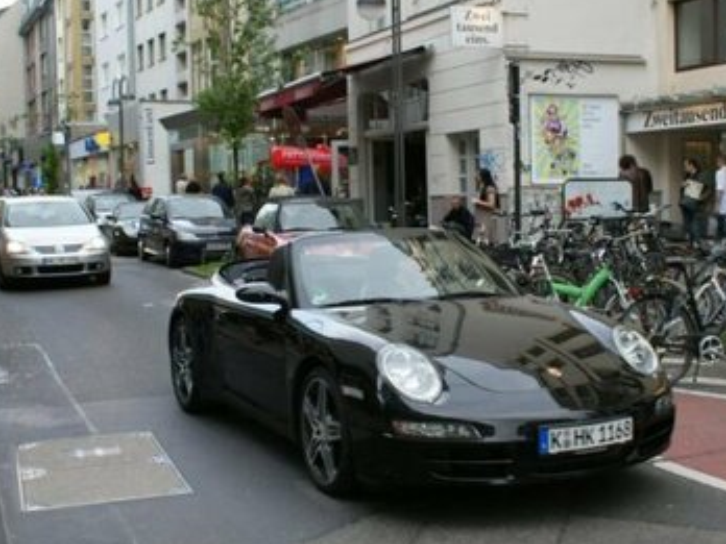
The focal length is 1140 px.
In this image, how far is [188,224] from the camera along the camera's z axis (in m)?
22.3

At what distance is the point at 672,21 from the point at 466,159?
15.5 feet

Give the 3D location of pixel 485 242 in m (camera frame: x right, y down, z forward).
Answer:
(1.75, -0.42, 16.19)

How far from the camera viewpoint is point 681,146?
2103 centimetres

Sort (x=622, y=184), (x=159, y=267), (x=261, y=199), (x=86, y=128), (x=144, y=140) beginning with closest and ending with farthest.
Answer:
(x=622, y=184), (x=159, y=267), (x=261, y=199), (x=144, y=140), (x=86, y=128)

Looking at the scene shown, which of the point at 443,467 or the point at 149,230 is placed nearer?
the point at 443,467

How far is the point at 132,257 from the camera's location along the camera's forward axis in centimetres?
2670

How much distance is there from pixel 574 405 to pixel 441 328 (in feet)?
3.17

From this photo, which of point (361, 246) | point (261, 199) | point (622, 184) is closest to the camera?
point (361, 246)

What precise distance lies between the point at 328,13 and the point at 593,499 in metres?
26.7

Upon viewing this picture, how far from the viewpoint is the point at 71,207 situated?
19.7m

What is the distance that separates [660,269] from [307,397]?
6164 millimetres

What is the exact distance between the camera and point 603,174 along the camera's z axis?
21.0 m

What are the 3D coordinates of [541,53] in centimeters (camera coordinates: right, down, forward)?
(322, -395, 2037)

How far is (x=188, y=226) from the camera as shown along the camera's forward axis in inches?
874

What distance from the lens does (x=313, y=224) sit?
17317 mm

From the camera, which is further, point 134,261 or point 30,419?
point 134,261

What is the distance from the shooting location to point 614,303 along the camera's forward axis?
35.1ft

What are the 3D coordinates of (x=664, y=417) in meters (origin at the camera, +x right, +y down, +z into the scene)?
(1.54, 0.75, 5.74)

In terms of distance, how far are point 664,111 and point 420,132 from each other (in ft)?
20.0

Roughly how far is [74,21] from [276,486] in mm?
73829

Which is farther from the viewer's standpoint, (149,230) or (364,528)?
(149,230)

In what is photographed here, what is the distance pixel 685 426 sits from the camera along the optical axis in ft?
24.7
